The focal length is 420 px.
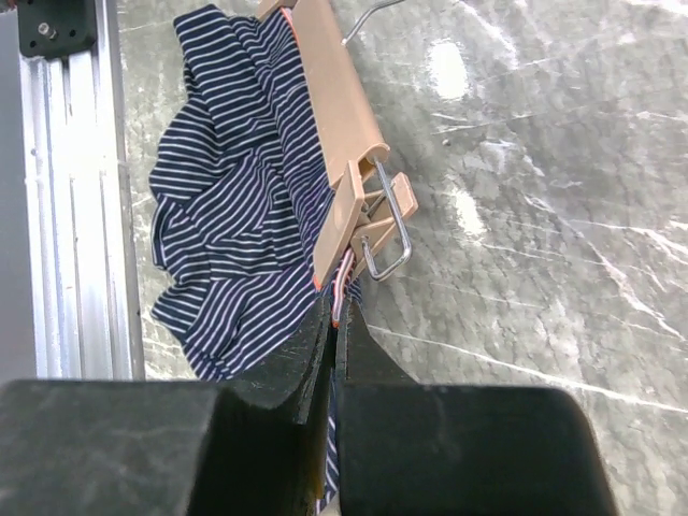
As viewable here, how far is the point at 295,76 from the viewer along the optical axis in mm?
287

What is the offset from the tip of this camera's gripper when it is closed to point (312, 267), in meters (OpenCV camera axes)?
(-0.023, -0.010, 0.153)

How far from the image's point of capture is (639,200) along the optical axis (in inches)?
10.73

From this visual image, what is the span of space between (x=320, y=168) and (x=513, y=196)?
13.3 cm

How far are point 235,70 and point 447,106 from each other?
15.6 cm

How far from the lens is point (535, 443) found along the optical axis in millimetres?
31

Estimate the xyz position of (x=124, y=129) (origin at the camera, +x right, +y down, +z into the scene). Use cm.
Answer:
(-19.1, -10.6, 35.2)

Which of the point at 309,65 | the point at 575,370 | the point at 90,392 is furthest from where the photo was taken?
the point at 575,370

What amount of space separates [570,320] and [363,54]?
23.9cm

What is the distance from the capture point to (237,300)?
30.7 cm

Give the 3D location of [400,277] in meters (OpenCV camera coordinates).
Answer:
(0.034, 0.016, 0.298)

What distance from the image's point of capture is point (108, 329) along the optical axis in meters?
0.338

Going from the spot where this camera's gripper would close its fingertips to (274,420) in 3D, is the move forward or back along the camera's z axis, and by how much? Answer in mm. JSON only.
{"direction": "back", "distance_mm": 105}

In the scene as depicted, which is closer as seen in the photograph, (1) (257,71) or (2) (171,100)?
(1) (257,71)

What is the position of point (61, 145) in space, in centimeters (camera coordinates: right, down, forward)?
(-25.0, -9.5, 36.0)

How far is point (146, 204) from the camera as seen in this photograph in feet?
1.122

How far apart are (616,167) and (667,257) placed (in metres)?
0.066

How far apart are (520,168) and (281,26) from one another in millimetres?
198

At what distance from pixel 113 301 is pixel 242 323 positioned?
0.118m

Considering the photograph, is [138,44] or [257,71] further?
[138,44]

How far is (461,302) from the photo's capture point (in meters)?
0.289

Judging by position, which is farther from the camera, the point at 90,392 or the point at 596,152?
the point at 596,152

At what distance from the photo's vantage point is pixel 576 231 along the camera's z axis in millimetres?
278

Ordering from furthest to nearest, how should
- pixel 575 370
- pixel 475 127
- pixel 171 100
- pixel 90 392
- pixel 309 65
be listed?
pixel 171 100, pixel 475 127, pixel 575 370, pixel 309 65, pixel 90 392

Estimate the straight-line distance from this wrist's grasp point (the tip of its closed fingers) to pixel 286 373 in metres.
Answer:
0.067

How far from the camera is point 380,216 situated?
6.49 inches

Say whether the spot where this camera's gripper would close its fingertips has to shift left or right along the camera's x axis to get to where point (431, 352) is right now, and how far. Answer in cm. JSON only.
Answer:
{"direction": "right", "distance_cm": 6.0}
